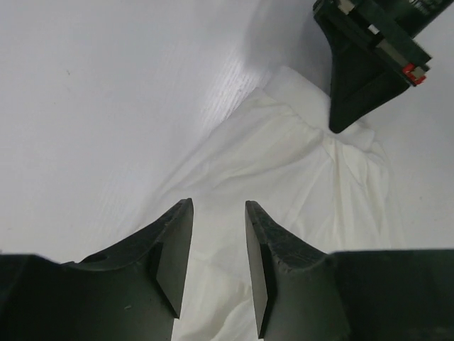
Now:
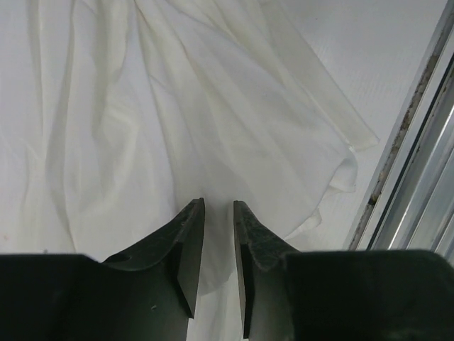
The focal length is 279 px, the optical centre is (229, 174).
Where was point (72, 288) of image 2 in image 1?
on the gripper
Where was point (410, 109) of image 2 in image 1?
out of view
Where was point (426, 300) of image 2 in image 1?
on the gripper
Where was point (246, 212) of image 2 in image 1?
on the gripper
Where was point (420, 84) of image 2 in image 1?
out of view
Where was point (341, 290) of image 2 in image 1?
on the gripper
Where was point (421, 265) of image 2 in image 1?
on the gripper
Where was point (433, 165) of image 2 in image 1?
out of view
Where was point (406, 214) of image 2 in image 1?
out of view
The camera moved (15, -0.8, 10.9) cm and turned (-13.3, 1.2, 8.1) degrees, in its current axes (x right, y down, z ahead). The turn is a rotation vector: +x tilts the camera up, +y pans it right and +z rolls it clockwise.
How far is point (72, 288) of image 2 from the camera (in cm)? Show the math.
Match in image 1: it moves with the camera, so can't triangulate
Depth by eye ≈ 3.6 cm
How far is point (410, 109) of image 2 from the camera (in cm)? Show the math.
Match in image 1: out of view, so can't triangulate
Depth by eye ≈ 22.6 cm
